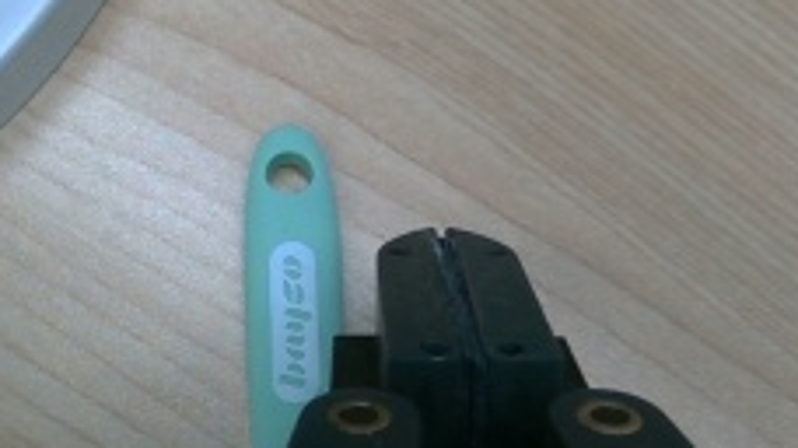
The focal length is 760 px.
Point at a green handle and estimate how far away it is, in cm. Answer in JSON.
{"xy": [292, 299], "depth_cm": 11.8}
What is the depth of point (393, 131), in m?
0.14
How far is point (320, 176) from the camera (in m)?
0.13
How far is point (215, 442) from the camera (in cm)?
11.8
